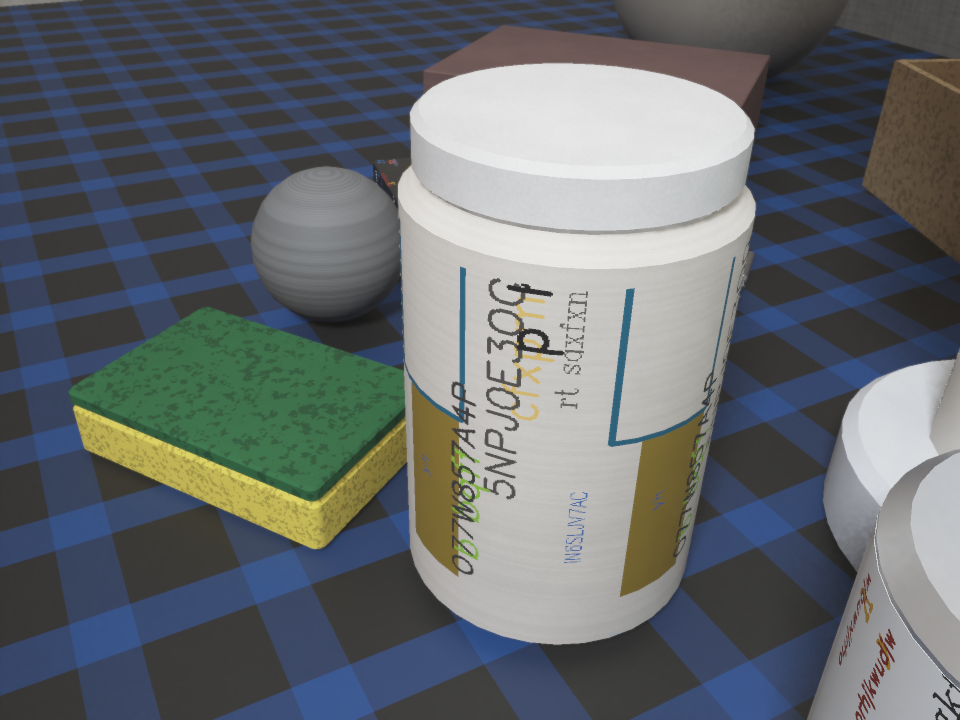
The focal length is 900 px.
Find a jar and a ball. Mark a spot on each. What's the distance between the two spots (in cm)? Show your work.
Jar: at (566, 337), depth ≈ 19.4 cm
Ball: at (327, 244), depth ≈ 35.9 cm
Gap in the image plane ≈ 8.9 cm
Depth gap = 35.9 - 19.4 = 16.5 cm
Total distance = √(gap in the image plane² + depth gap²) = √(8.9² + 16.5²) = 18.7 cm
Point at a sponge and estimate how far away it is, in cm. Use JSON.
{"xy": [251, 422], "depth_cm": 29.5}
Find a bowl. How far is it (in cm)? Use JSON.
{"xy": [735, 25], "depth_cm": 65.0}
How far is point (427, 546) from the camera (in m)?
0.255
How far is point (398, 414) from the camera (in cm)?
30.2
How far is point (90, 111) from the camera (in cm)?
64.2
